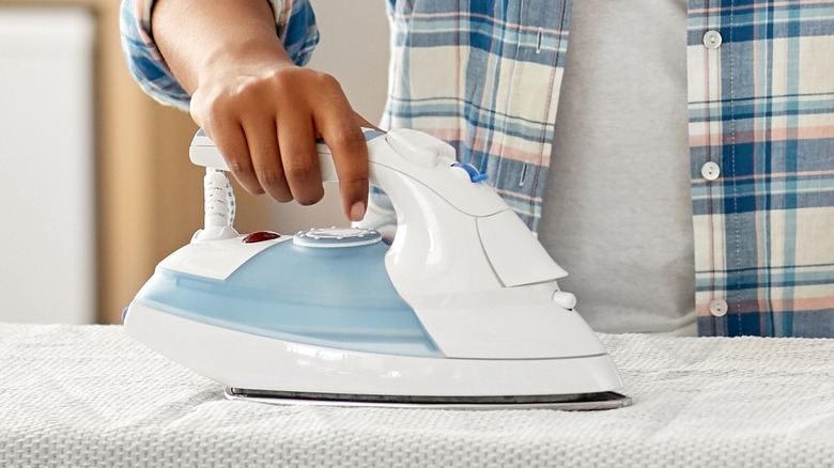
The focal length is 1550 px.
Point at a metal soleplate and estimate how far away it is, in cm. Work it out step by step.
Location: (434, 401)
Opposite edges: (226, 394), (630, 404)
Size in pixels = sqrt((630 - 226)**2 + (404 - 394)**2) = 404 px
Physical size ~ 22.1 cm
Distance from the camera = focal length * physical size / size in pixels = 1550 * 22.1 / 404 = 84.8 cm
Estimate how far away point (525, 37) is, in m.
1.132
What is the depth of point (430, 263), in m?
0.874
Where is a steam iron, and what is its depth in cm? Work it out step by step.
Location: (376, 300)
Opposite edges: (145, 283), (595, 334)
Size in pixels = sqrt((595 - 145)**2 + (334 - 283)**2) = 453 px
Physical size ~ 25.5 cm
Distance from the camera = focal length * physical size / size in pixels = 1550 * 25.5 / 453 = 87.3 cm
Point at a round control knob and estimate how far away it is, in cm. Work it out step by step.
Location: (336, 237)
Opposite edges: (293, 238), (381, 236)
Size in pixels = sqrt((381 - 293)**2 + (238 - 236)**2) = 88 px
Physical size ~ 5.2 cm
Distance from the camera = focal length * physical size / size in pixels = 1550 * 5.2 / 88 = 91.6 cm
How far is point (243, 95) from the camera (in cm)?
88.1
